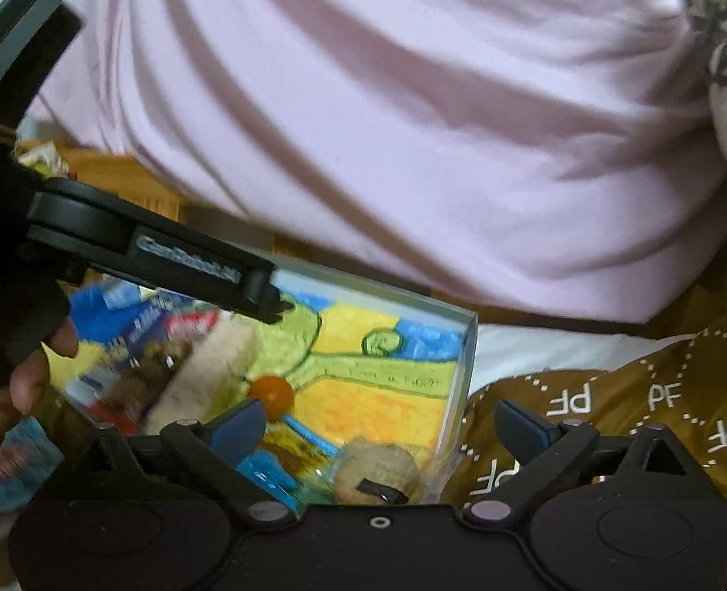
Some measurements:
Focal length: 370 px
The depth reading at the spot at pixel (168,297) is 360 mm.
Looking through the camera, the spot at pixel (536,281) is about 360 mm away.
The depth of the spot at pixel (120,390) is 236 mm.
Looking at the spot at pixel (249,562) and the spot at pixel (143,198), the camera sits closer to the spot at pixel (249,562).
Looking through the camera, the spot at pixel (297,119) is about 351 mm away.
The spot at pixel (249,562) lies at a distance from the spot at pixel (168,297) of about 369 mm.
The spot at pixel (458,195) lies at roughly 372 mm from the camera.
